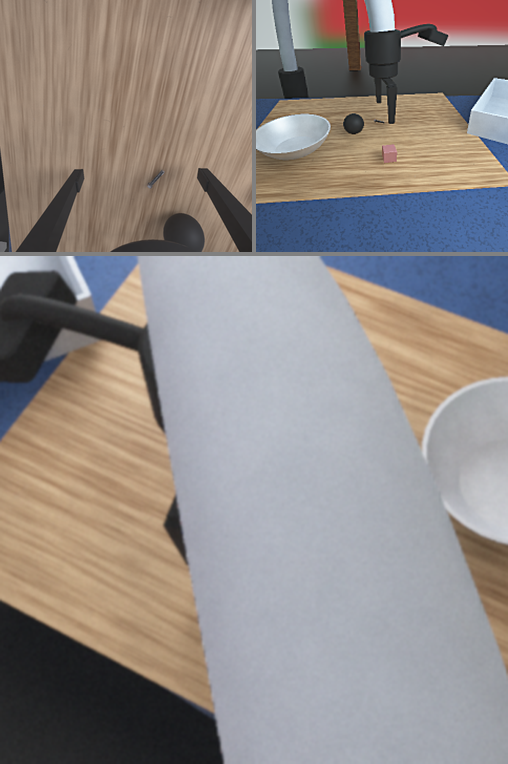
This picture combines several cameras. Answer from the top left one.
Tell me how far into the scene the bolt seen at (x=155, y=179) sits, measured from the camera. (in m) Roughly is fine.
0.19
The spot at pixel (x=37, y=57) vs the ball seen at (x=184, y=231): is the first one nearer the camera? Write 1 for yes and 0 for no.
1
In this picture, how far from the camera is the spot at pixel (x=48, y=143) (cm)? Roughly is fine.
18
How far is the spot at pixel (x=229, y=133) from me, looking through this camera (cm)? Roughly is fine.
18
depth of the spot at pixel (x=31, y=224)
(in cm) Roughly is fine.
22
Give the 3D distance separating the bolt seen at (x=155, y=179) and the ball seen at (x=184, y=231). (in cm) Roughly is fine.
6
